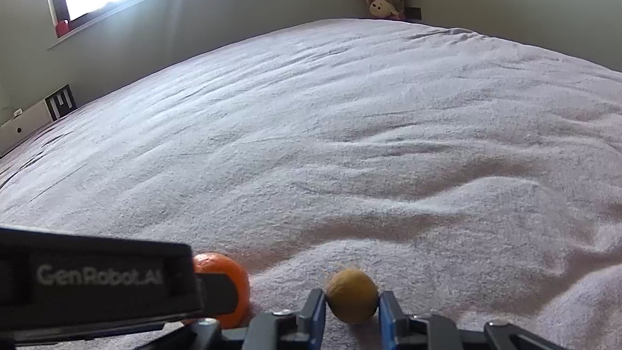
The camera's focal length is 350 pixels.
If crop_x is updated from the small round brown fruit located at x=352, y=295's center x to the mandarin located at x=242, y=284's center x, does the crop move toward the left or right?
left
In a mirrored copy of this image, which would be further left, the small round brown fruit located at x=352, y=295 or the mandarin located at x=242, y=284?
the small round brown fruit
